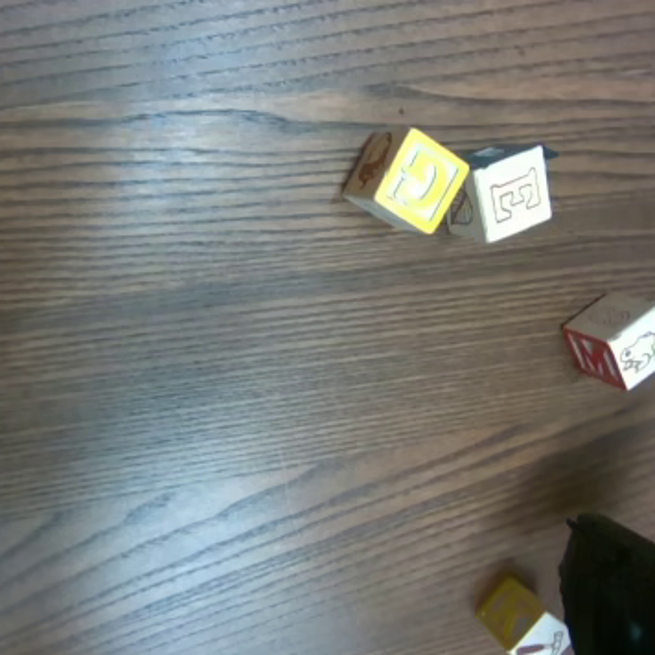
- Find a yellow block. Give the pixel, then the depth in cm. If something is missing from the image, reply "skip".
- (516, 617), 31.1cm
